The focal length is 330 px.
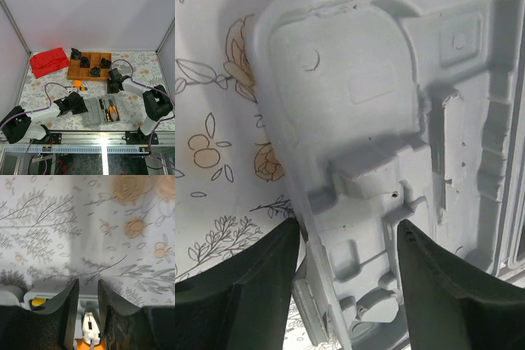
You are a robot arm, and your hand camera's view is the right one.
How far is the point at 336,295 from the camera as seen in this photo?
15.2 cm

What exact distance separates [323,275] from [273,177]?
0.047 m

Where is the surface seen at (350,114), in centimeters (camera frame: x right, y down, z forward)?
(0.0, -2.4, 13.1)

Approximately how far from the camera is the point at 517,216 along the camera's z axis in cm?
19.8

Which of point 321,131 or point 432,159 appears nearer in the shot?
point 321,131

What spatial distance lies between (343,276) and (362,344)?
0.059 metres

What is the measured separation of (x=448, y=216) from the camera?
0.182 metres

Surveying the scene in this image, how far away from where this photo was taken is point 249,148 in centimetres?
12.5

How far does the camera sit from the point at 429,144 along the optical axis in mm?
156

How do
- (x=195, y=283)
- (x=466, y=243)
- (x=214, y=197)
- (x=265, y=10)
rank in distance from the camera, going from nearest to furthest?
(x=195, y=283)
(x=265, y=10)
(x=214, y=197)
(x=466, y=243)

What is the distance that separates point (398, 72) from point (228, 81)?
0.212 feet

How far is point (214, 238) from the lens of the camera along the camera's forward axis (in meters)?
0.133

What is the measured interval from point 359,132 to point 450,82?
0.049 m

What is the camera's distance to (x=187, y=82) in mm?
106

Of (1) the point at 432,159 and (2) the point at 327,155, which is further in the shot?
(1) the point at 432,159

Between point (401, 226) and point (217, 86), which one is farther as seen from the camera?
point (401, 226)

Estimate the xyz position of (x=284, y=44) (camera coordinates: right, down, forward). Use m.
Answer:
(-0.022, -0.043, 0.110)

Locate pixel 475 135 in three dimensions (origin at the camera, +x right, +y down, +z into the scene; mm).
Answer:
(65, -20, 169)

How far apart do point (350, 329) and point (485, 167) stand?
0.373 feet

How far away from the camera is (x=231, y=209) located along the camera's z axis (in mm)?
132

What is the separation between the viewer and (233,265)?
9.1cm

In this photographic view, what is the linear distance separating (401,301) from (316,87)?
126 mm

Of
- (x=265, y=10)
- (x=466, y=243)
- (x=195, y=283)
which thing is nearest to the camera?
(x=195, y=283)
